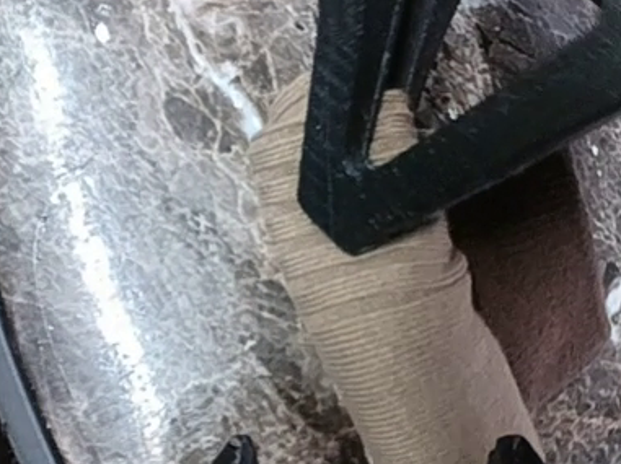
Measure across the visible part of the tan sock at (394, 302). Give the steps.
True size ~ 3.0 cm
Opposite edges: (313, 343), (465, 267)
Apparent size = sqrt((465 - 313)**2 + (343 - 267)**2) = 170 px
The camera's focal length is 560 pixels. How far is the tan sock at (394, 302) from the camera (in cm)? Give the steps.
Distance from the camera = focal length * true size / apparent size = 560 * 3.0 / 170 = 9.9 cm
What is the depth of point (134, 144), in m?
0.115
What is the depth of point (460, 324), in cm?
9.6
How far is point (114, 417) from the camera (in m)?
0.114
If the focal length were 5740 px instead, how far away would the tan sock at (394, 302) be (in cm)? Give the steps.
Distance from the camera = focal length * true size / apparent size = 5740 * 3.0 / 170 = 101.3 cm
